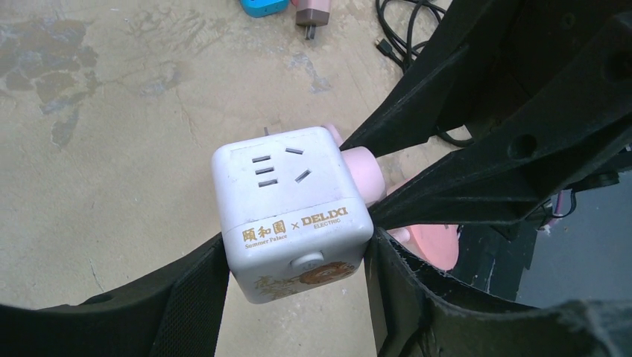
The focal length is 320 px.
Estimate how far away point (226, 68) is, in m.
0.323
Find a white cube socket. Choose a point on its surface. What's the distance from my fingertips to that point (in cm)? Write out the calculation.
Where the fingertips would meet: at (303, 233), depth: about 14.8 cm
White cube socket: at (296, 224), depth: about 11.7 cm
Ahead = object depth - fingertip depth = 11.7 - 14.8 = -3.1 cm
Right of the fingertips: about -0.1 cm
Down from the fingertips: about -0.8 cm
Straight-line distance = sqrt(ahead^2 + right^2 + down^2) = sqrt((-3.1)^2 + (-0.1)^2 + (-0.8)^2) = 3.2 cm
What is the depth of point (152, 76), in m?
0.289
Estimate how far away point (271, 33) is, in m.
0.361
